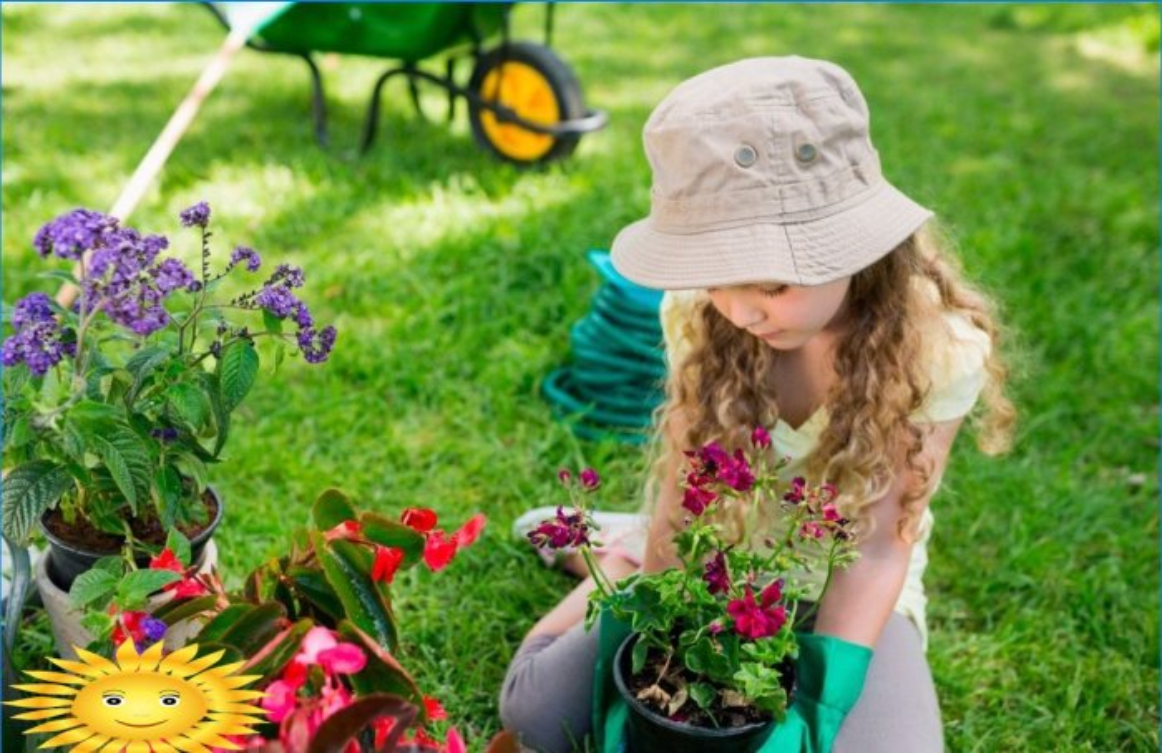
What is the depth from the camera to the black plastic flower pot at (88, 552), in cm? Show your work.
Edges: (46, 550), (219, 524)
Actual size parallel to the image plane ~ 23.4 cm
Size in the image = sqrt((219 - 46)**2 + (550 - 524)**2) = 175 px
Focal length ~ 1280 px
Distance from the camera = focal length * actual size / size in the image = 1280 * 23.4 / 175 = 171.2 cm
